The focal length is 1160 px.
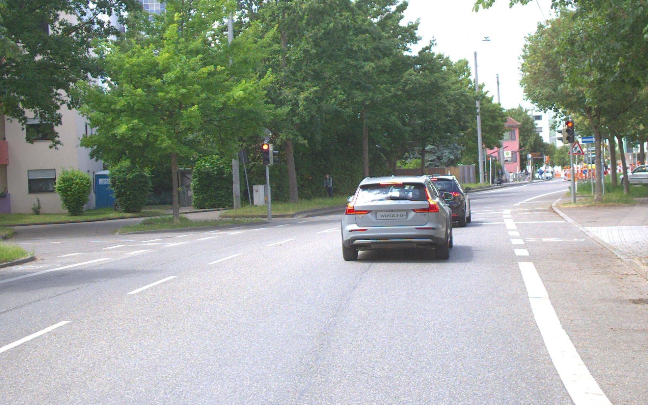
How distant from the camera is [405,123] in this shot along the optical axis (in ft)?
227

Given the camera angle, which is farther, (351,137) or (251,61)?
(351,137)

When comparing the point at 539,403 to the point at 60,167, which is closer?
the point at 539,403

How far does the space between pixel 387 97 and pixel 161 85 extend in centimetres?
2299

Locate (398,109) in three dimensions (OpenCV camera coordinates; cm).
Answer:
(478, -551, 7192)

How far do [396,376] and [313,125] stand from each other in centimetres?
5229

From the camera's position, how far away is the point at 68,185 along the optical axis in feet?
190

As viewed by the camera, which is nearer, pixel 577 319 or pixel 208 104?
pixel 577 319

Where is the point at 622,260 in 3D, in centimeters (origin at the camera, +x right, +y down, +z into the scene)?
(523, 108, 2010)

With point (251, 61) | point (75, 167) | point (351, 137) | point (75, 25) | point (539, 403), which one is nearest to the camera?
point (539, 403)

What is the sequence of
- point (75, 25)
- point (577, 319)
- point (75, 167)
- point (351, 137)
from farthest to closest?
point (351, 137), point (75, 167), point (75, 25), point (577, 319)

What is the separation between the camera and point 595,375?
8.90 metres

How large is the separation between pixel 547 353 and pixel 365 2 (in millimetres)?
56971

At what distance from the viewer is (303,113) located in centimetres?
5286

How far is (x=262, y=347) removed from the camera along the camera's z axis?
10.1 m

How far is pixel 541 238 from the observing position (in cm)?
2584

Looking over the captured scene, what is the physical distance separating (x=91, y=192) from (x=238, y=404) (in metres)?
51.4

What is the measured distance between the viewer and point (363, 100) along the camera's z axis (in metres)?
64.6

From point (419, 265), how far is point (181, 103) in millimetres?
29329

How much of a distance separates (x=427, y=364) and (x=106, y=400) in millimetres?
2756

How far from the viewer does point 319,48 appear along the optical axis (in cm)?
5247

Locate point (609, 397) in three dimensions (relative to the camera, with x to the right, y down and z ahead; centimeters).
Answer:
(201, 138, 807)

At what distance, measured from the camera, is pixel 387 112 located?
65.7m
